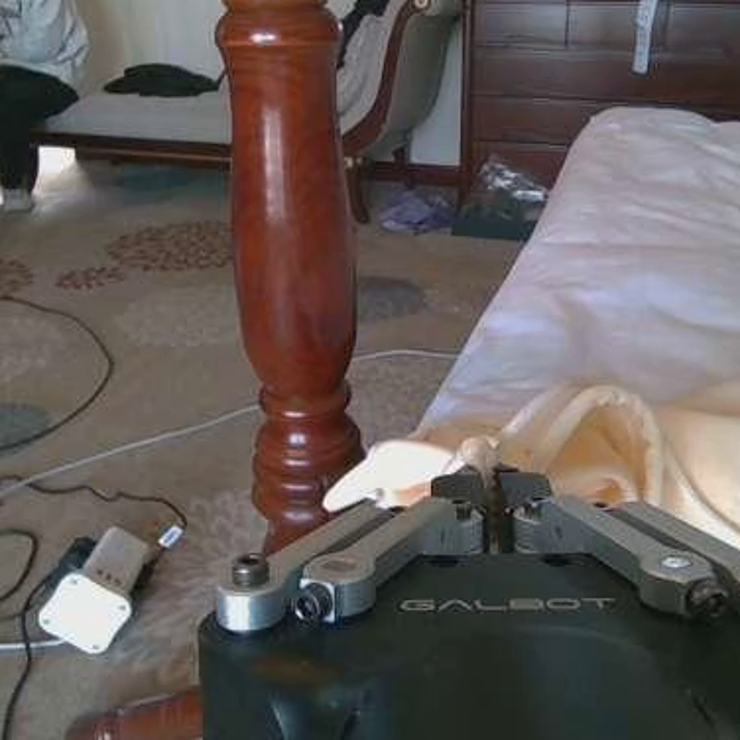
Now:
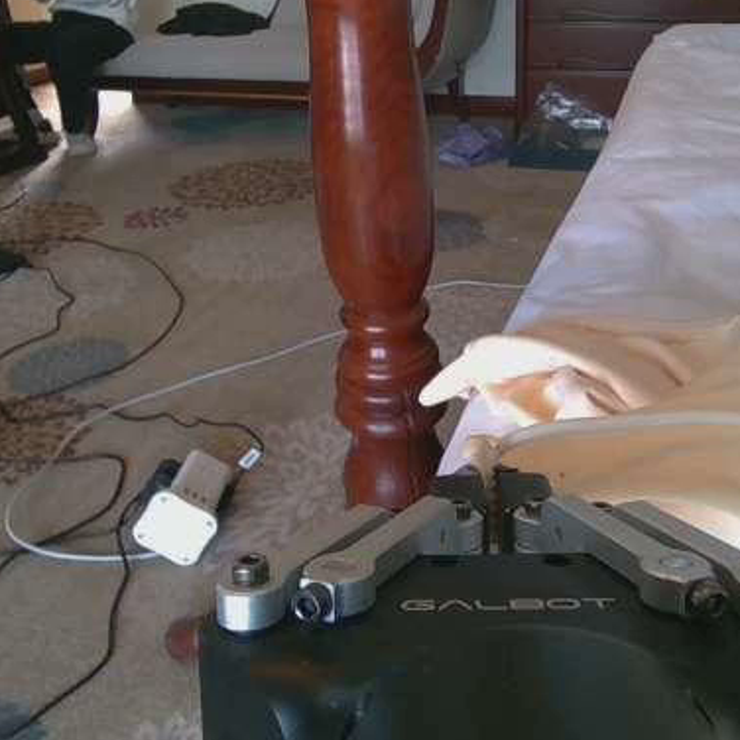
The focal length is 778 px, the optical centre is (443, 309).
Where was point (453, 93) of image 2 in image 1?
[399, 161]
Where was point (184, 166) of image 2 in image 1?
[123, 225]
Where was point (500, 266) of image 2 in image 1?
[439, 336]
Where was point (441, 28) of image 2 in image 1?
[388, 99]
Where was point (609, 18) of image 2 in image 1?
[551, 96]
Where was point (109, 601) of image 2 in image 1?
[6, 695]
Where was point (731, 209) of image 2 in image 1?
[651, 300]
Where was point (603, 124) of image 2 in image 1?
[544, 197]
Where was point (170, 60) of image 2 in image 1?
[115, 119]
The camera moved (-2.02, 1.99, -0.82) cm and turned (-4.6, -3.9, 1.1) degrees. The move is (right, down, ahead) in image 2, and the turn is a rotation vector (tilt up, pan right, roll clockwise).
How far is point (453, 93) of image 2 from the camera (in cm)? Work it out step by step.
In image 1: (399, 161)
Lens distortion: small
Without the rotation = (399, 161) rotated by (4.6, 3.9, -1.1) degrees = (448, 96)
Parallax in x = 448 - 453 = -5 px, too small to triangulate
Estimated depth ≈ 357.5 cm
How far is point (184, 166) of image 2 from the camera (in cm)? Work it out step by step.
In image 1: (123, 225)
Lens distortion: small
Without the rotation = (123, 225) rotated by (4.6, 3.9, -1.1) degrees = (178, 170)
Parallax in x = 178 - 184 = -6 px, too small to triangulate
Estimated depth ≈ 300.1 cm
